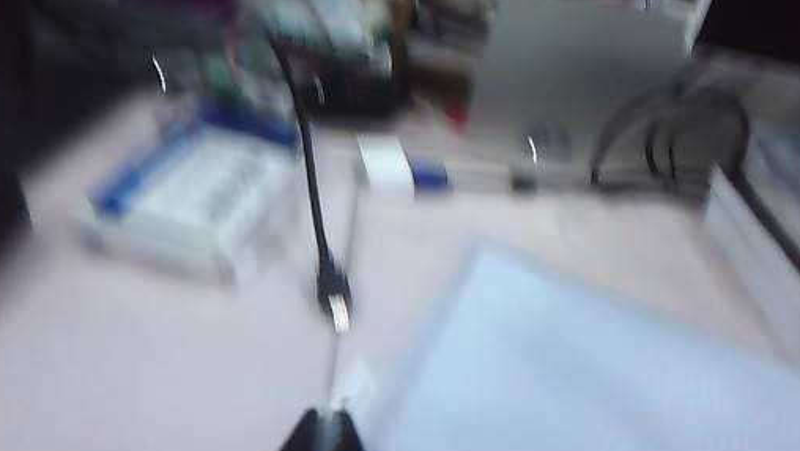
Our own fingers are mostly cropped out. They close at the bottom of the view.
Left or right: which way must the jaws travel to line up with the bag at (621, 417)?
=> Right
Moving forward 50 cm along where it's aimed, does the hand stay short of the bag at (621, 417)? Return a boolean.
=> False
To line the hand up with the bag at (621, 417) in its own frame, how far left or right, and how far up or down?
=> 13.8 cm right, then 26.0 cm down
